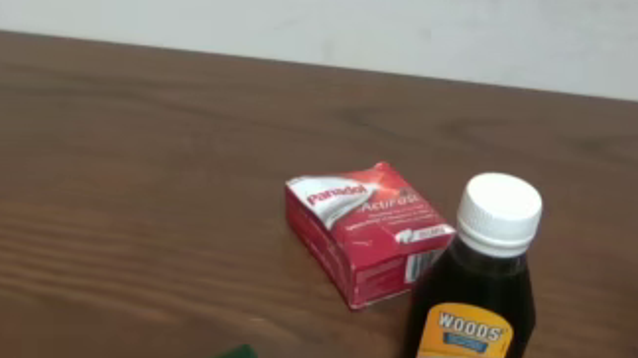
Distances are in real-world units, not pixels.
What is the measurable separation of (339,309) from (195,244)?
96 mm

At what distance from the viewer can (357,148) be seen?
1.609 feet

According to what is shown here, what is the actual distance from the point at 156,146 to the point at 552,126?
32.7 centimetres

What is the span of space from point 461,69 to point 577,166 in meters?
0.157

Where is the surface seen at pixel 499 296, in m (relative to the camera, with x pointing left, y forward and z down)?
(-0.071, 0.254, 0.046)

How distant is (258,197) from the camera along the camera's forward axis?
1.394 feet

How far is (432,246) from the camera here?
0.343 m

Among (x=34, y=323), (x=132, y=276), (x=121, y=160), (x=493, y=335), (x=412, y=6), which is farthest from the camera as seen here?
(x=412, y=6)

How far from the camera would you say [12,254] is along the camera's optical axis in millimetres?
360

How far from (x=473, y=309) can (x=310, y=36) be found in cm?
39.5

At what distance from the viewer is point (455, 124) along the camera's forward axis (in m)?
0.534

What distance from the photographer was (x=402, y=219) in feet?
1.171

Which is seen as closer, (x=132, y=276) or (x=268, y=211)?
(x=132, y=276)

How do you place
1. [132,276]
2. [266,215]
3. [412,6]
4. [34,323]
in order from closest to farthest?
[34,323] → [132,276] → [266,215] → [412,6]

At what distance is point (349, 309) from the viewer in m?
0.343

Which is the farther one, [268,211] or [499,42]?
[499,42]

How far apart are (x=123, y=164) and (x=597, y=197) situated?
33.6 centimetres

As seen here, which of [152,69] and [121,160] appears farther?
[152,69]

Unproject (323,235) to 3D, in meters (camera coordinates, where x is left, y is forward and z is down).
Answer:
(-0.003, 0.353, 0.031)

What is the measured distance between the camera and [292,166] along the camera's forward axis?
0.461m

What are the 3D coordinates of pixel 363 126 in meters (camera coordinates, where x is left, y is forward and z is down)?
(-0.036, 0.519, -0.042)

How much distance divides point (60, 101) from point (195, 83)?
0.115 metres

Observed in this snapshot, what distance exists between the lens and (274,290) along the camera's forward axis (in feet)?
1.157
